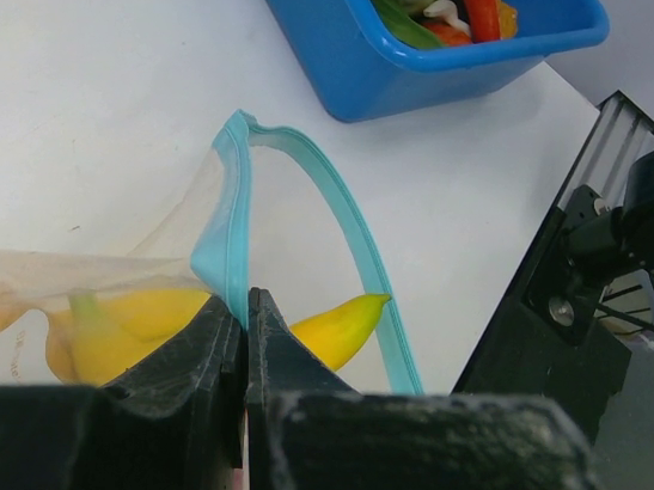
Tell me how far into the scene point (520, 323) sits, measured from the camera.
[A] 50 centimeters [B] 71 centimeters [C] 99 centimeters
[A]
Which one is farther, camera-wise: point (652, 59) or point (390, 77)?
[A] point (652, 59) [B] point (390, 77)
[A]
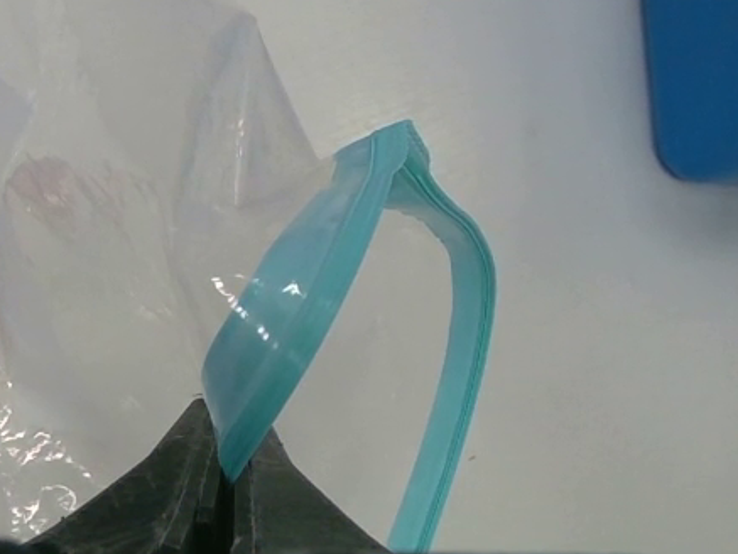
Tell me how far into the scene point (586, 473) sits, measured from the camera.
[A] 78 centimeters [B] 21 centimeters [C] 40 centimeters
[C]
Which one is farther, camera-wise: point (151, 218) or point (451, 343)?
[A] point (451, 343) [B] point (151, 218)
[A]
